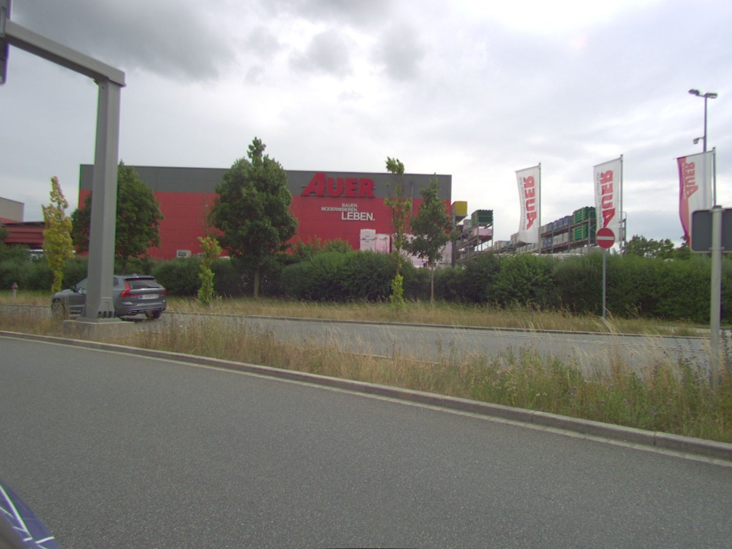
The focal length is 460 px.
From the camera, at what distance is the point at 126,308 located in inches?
586

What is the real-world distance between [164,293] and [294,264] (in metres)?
15.5

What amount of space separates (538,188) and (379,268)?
923 cm

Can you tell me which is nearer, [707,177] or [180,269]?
[707,177]

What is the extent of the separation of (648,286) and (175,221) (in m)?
38.7

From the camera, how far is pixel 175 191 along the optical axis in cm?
4306

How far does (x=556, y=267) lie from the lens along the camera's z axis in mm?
20224

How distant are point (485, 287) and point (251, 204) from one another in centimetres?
1395

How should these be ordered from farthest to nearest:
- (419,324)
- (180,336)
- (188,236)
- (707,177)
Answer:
(188,236)
(707,177)
(419,324)
(180,336)

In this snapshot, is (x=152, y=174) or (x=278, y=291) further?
(x=152, y=174)

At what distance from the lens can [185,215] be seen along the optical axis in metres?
42.9

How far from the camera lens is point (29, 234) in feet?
142

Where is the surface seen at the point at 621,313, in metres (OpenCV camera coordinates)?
(9.95, 1.48, 17.70)

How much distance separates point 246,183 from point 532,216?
16.5 meters

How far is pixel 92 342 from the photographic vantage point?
33.3 feet

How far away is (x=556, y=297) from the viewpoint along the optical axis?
62.0 feet

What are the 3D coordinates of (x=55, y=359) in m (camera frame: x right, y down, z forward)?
(-5.71, 1.51, 8.46)

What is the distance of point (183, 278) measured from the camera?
30044mm

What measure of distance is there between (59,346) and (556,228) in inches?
1307

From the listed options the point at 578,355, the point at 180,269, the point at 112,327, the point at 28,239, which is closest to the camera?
the point at 578,355

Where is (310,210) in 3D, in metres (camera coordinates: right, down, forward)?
(-5.21, -5.84, 42.83)

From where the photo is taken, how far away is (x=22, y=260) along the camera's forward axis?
124 feet

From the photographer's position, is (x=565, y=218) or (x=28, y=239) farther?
(x=28, y=239)
